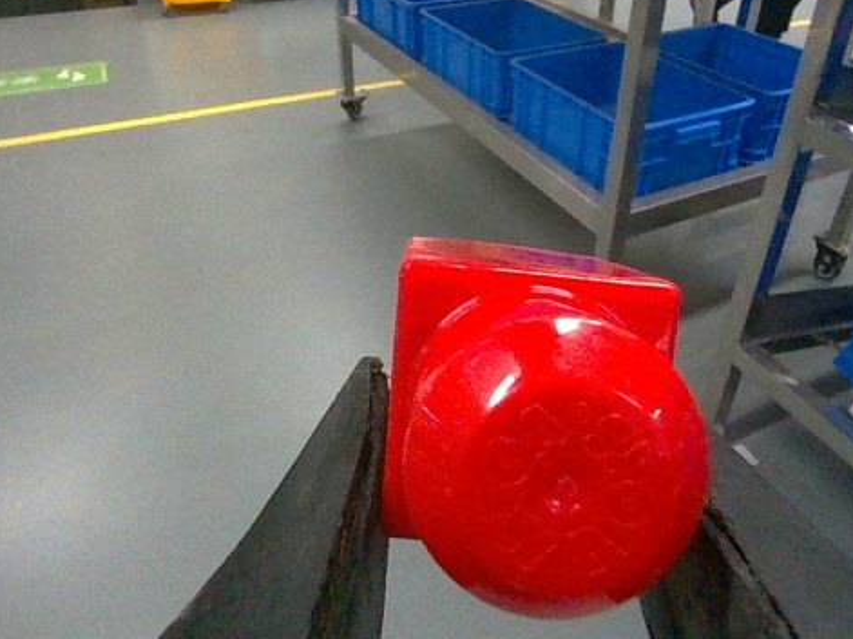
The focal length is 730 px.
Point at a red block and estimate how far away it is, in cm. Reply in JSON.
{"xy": [546, 449], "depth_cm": 6.2}
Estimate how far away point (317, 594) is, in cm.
6.4
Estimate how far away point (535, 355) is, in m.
0.07
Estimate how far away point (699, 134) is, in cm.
139.8
